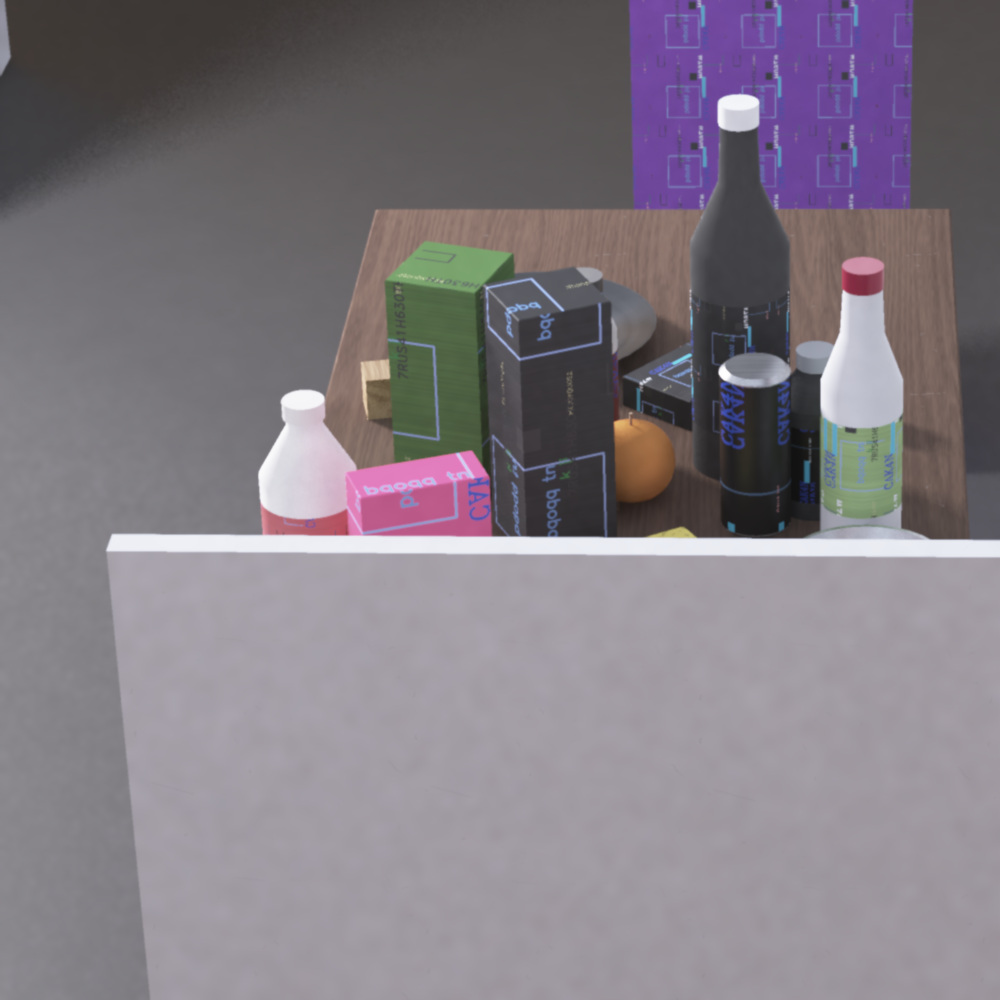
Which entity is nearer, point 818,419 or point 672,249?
point 818,419

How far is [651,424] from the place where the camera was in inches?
114.82

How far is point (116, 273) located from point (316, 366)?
405 millimetres

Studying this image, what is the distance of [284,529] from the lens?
269.5cm

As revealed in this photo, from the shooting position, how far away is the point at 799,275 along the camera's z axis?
10.765 ft

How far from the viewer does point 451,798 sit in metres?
2.299

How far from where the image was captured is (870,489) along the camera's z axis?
2.797 metres

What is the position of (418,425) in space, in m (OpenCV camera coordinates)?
(-0.063, -0.057, 2.925)

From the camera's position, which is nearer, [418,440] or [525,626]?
[525,626]

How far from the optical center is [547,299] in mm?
2791

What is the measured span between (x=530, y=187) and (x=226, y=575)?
300.6 centimetres

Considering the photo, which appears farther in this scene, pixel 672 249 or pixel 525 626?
pixel 672 249

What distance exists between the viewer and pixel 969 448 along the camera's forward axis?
447.7 cm

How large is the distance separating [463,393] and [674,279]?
44.1 centimetres

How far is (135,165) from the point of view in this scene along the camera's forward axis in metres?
5.319

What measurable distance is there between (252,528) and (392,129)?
1.180 m

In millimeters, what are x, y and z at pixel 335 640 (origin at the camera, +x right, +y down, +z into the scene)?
(-97, 83, 2253)
